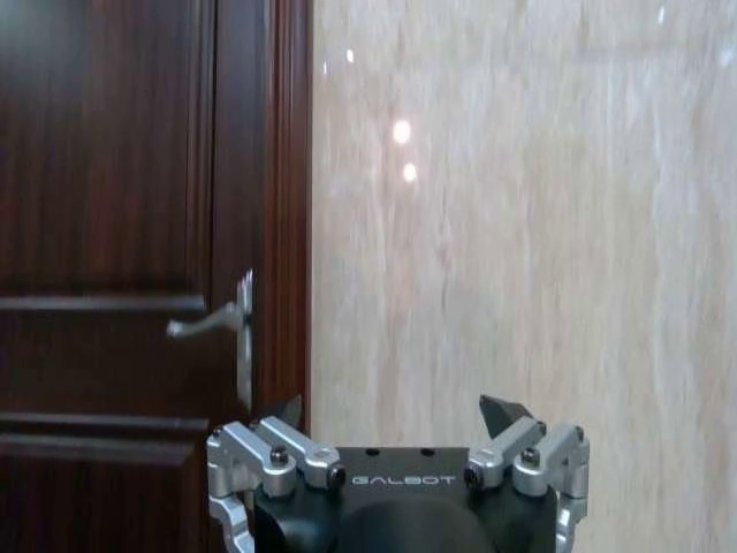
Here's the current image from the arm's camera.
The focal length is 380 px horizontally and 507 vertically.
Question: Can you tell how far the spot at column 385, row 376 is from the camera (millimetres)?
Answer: 449 mm.

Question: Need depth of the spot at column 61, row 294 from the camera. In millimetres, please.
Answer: 645 mm.

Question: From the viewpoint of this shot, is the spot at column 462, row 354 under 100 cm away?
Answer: Yes.

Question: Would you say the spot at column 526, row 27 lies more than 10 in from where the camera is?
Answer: Yes.

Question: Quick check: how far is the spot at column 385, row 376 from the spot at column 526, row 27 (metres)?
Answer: 0.348 m.

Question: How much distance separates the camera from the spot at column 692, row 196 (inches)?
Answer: 15.8 in.

